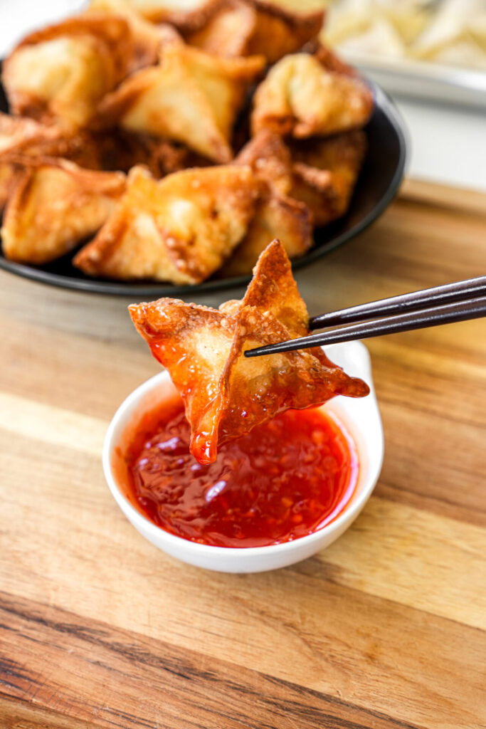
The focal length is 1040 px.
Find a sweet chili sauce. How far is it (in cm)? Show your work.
Pixel: (241, 479)
Edge pixels: (125, 479), (357, 475)
Size in the image = √((357 - 125)² + (479 - 475)²) = 232 px
True size ≈ 7.2 cm
Depth = focal length · true size / size in the image = 1040 · 7.2 / 232 = 32.3 cm
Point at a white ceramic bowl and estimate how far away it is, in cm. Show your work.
Pixel: (273, 554)
Edge pixels: (122, 510), (383, 441)
Size in the image = √((383 - 122)² + (510 - 441)²) = 270 px
True size ≈ 8.2 cm
Depth = focal length · true size / size in the image = 1040 · 8.2 / 270 = 31.6 cm
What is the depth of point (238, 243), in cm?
42.1
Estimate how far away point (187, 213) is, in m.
0.412
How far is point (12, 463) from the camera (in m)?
0.373
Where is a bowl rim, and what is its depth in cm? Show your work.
Pixel: (211, 548)
Edge pixels: (102, 460), (351, 520)
Size in the image = √((351 - 102)² + (520 - 460)²) = 256 px
True size ≈ 7.5 cm
Depth = focal length · true size / size in the image = 1040 · 7.5 / 256 = 30.5 cm
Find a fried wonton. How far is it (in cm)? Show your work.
Pixel: (225, 365)
Edge pixels: (153, 354), (367, 387)
Size in the image = √((367 - 153)² + (387 - 354)²) = 217 px
True size ≈ 6.4 cm
Depth = focal length · true size / size in the image = 1040 · 6.4 / 217 = 30.7 cm
